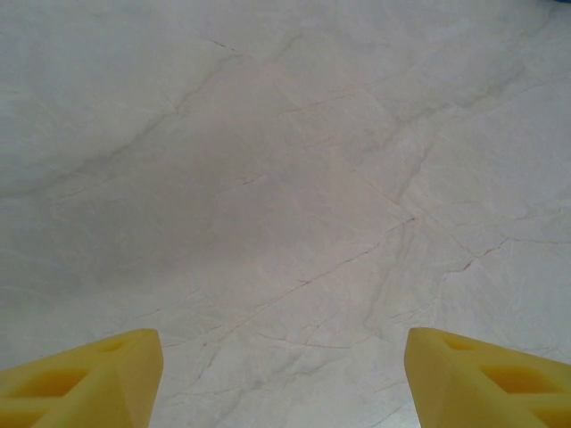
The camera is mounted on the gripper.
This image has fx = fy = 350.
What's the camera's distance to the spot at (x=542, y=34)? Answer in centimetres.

around 33.8cm

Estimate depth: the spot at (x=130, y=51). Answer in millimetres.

around 254mm

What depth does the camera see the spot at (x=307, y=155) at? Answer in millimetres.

around 258mm

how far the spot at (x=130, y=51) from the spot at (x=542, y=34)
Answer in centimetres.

around 37.8cm

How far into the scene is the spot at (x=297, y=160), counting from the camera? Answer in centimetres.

around 25.6cm

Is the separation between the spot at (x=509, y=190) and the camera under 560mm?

yes

